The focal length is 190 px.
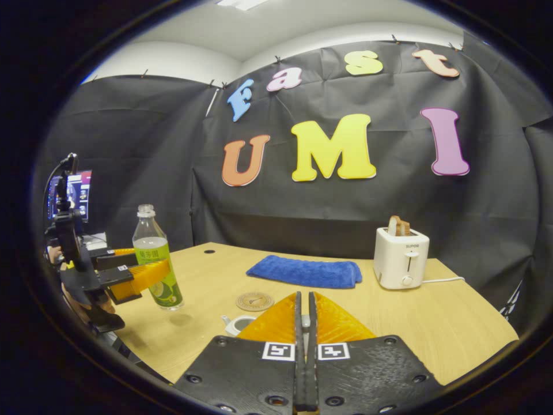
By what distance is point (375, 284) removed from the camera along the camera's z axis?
0.465 metres

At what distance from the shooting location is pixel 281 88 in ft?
3.073

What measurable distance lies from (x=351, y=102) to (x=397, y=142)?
12.21 inches

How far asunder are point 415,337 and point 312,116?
3.234ft

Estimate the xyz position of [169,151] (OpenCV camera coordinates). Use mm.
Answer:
(-761, -457, 1125)

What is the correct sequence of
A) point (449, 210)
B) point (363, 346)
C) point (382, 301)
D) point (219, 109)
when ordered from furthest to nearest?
point (219, 109) → point (449, 210) → point (382, 301) → point (363, 346)

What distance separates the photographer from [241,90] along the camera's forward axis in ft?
3.744

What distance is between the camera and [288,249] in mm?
903

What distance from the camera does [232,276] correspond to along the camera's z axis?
0.607 meters

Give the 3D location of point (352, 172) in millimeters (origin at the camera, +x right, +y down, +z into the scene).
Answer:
(295, -162, 696)

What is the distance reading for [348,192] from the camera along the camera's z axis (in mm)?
714

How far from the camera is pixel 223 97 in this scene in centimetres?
124.7

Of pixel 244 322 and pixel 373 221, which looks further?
pixel 373 221

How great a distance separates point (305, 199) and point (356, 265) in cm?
38.3

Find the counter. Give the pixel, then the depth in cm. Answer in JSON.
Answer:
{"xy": [408, 314], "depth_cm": 27.0}

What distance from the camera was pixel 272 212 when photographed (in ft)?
3.026

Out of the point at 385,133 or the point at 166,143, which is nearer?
the point at 385,133

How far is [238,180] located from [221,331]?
2.915 feet
